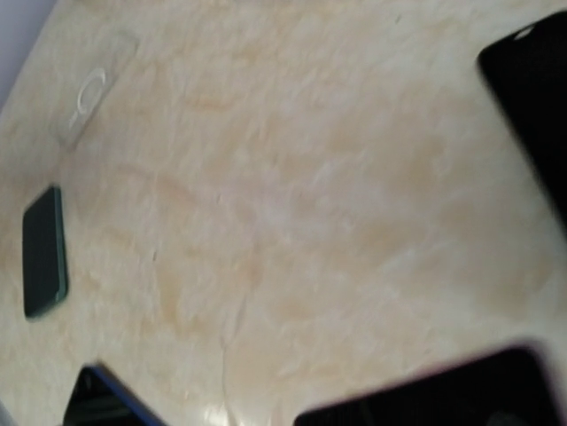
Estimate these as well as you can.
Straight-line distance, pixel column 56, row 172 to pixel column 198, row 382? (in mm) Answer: 330 millimetres
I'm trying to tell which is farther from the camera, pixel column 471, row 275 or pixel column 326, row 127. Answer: pixel column 326, row 127
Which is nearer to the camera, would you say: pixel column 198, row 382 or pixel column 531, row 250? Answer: pixel column 531, row 250
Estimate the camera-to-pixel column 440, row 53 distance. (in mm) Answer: 283 millimetres
